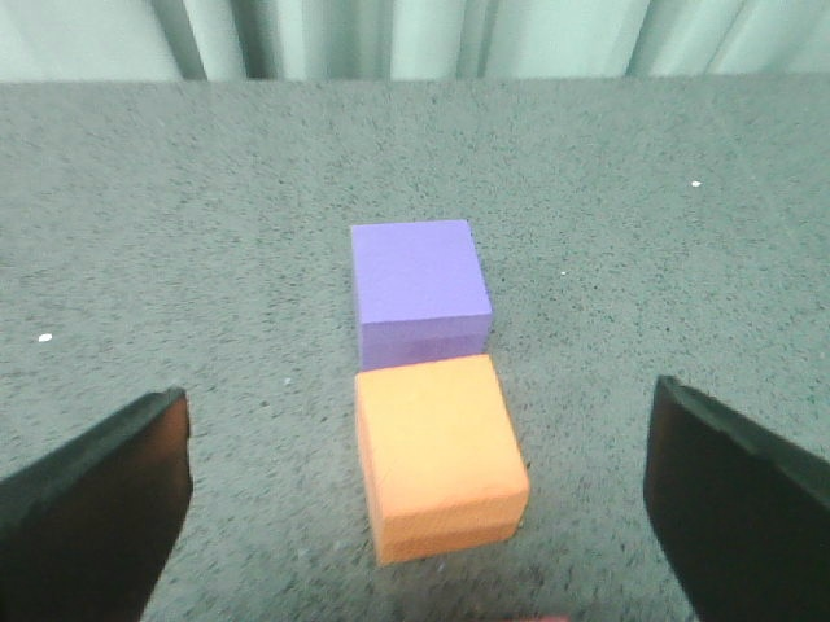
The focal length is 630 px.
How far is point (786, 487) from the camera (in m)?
0.070
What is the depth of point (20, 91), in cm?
46.0
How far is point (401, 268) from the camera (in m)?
0.303
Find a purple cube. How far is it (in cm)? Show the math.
Location: (418, 289)
Opposite edges: (356, 298), (487, 288)
Size in the image = √((487 − 356)² + (298 − 288)²) = 131 px
Physical size ≈ 6.1 cm
Depth = focal length × physical size ÷ size in the image = 630 × 6.1 ÷ 131 = 29.3 cm
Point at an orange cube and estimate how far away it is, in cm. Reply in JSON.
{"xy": [438, 455], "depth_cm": 24.5}
